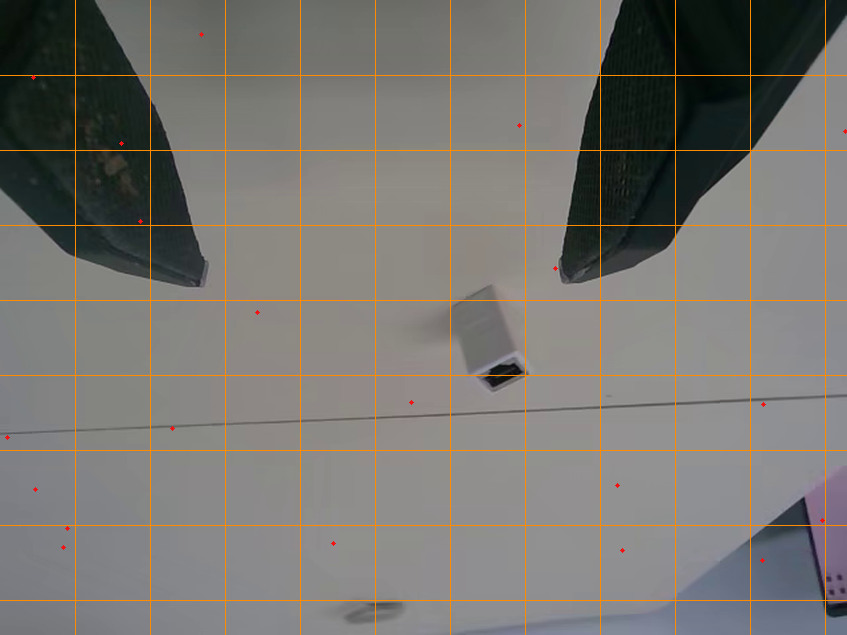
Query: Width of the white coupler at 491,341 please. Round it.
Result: 0.02 m
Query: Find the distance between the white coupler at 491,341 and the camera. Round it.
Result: 0.19 m
